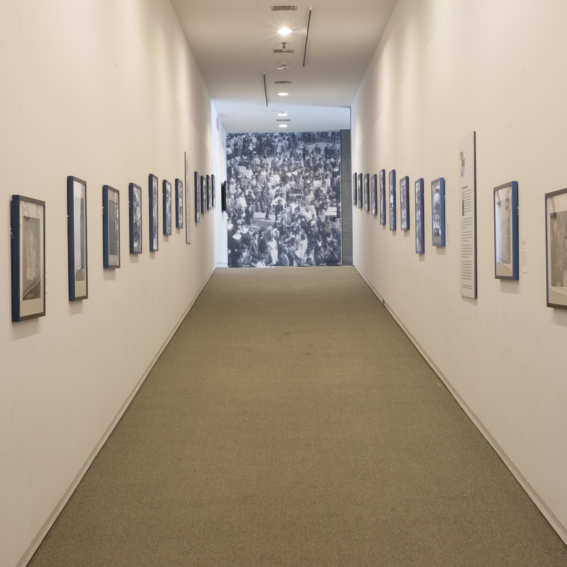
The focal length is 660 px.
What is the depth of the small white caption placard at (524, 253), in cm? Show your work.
Edge pixels: (523, 233), (524, 273)
Actual size ≈ 24.5 cm
Apparent size = √((524 − 523)² + (273 − 233)²) = 40 px
Distance = focal length × actual size / apparent size = 660 × 24.5 / 40 = 404.2 cm
